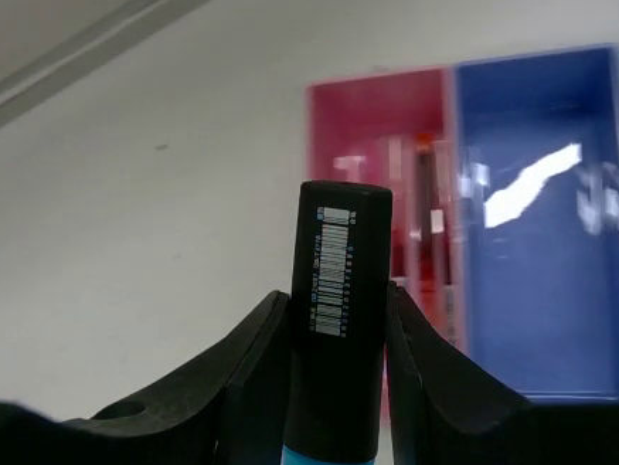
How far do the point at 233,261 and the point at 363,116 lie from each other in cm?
12.7

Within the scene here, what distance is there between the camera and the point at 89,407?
1.277ft

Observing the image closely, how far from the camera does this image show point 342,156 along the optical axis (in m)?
0.327

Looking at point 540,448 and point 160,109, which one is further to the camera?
point 160,109

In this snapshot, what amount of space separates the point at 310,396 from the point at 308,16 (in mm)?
300

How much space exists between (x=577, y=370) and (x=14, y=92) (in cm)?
45.2

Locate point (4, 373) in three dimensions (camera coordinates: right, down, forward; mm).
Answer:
(-217, 101, 419)

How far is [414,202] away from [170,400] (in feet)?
0.837

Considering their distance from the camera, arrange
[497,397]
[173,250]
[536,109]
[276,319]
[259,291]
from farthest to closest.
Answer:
[173,250] > [259,291] > [536,109] > [276,319] > [497,397]

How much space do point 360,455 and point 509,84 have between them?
0.206 meters

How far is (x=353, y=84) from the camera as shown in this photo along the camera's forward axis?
27.6 centimetres

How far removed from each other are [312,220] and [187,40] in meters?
0.312

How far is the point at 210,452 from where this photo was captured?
6.5 centimetres

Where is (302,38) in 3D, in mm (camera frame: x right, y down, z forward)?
(-4, -128, 372)

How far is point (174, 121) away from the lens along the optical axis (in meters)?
0.399

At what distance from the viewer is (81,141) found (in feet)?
1.399

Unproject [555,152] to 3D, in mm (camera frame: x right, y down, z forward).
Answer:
(136, -44, 299)

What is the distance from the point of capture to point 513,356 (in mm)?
292

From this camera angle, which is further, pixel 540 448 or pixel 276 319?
pixel 276 319

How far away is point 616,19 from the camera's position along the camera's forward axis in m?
0.300

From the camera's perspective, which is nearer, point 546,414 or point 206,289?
point 546,414

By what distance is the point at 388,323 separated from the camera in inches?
4.67

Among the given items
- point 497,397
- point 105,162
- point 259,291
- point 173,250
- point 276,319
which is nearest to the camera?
point 497,397
